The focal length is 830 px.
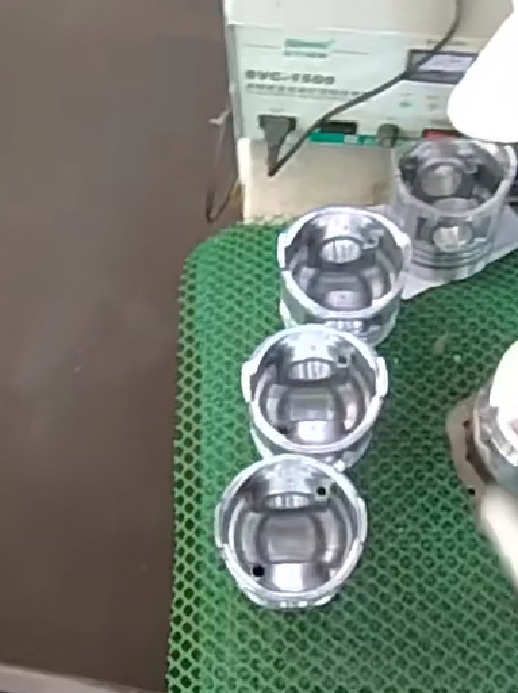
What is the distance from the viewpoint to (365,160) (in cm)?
72.6

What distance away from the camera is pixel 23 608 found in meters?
1.264

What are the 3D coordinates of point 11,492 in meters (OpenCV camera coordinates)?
(-0.402, 0.236, 1.358)

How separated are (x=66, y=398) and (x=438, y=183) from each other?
0.920 meters

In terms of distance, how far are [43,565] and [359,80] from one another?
0.952 meters

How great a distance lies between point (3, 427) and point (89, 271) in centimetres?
32.2

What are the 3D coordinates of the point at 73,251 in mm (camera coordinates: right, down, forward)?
(-346, -178, 1556)

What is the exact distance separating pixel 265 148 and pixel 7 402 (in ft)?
2.900

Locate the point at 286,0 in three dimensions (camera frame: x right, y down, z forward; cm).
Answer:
(2.0, -25.1, 60.0)

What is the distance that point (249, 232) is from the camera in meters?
0.693

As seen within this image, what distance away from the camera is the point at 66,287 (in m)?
1.514

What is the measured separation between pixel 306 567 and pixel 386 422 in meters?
0.138

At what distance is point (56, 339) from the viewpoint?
4.829 feet

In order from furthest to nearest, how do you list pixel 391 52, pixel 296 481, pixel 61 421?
pixel 61 421, pixel 391 52, pixel 296 481

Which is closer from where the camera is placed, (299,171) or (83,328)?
(299,171)

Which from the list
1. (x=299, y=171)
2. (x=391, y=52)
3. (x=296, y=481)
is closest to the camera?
(x=296, y=481)

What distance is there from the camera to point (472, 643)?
0.552 m

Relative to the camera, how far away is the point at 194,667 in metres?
0.557

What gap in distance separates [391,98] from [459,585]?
373mm

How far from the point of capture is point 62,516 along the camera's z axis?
1342 mm

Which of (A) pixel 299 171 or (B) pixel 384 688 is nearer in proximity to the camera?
(B) pixel 384 688

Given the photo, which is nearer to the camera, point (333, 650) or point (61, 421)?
point (333, 650)

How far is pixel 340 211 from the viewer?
597 mm
